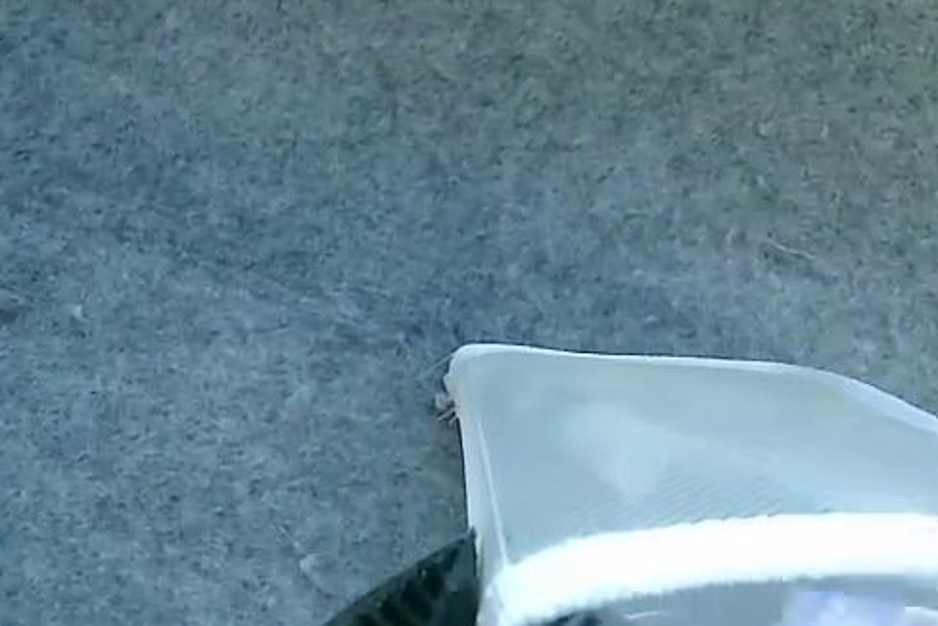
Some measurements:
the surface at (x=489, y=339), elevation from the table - 0.0 centimeters
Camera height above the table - 29.6 centimeters
